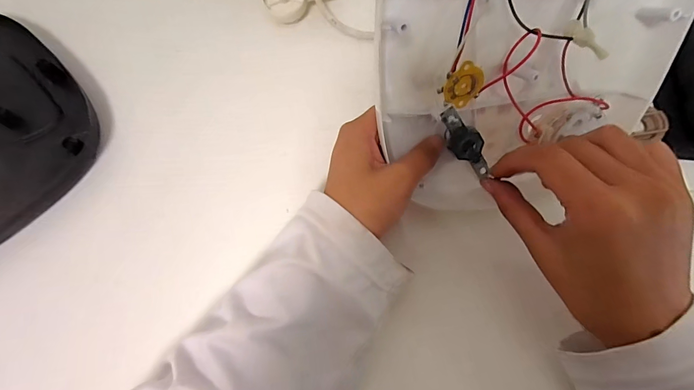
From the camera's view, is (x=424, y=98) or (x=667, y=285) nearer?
(x=667, y=285)

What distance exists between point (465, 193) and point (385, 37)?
12.5cm

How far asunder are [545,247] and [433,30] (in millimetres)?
143

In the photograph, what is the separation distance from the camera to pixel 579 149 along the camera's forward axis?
7.27 inches

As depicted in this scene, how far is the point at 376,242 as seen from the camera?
0.197m

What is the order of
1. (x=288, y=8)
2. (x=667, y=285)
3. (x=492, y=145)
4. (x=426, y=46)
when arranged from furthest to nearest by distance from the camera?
(x=288, y=8) > (x=492, y=145) > (x=426, y=46) > (x=667, y=285)

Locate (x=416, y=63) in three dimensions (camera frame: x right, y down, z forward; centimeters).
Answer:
(4.3, -8.2, 21.5)

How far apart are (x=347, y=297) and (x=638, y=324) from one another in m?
0.147

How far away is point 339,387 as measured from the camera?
8.18 inches

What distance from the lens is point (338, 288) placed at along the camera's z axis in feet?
0.636

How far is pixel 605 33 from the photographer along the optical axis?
0.744ft

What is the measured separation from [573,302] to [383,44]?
0.590 feet

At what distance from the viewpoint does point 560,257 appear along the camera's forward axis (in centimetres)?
18.7

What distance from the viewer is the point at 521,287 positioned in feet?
0.813

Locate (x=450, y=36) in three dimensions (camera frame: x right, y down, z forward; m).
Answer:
(0.063, -0.097, 0.211)

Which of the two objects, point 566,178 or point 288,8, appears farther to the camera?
point 288,8

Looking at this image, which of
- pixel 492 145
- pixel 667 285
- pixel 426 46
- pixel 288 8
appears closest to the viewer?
pixel 667 285

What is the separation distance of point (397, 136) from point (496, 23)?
89 millimetres

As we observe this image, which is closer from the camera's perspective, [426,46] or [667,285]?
[667,285]

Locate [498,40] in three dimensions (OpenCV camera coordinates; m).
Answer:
(0.096, -0.098, 0.217)

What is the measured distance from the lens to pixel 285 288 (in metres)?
0.190

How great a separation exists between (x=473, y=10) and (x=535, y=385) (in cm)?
23.9

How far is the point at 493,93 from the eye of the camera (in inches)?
9.26
